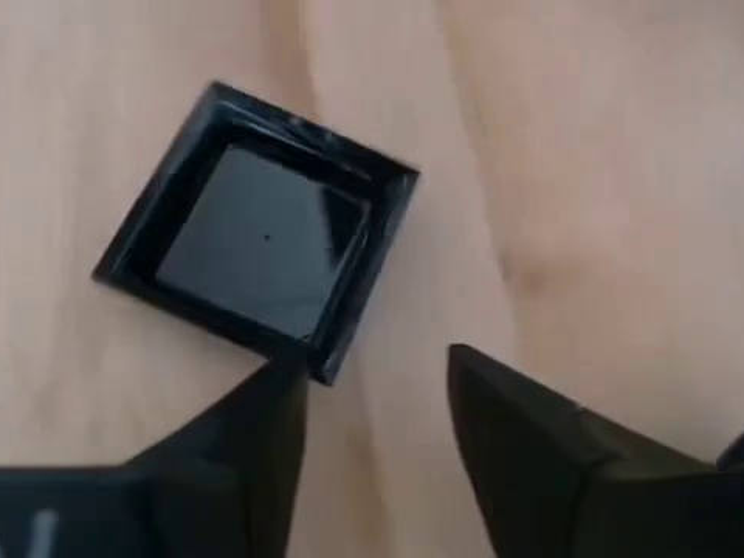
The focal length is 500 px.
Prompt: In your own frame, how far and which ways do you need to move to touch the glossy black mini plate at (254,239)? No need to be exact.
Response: left 32 millimetres; up 21 millimetres; forward 34 millimetres

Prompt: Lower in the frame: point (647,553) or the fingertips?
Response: point (647,553)

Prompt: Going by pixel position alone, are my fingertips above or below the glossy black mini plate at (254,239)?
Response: below

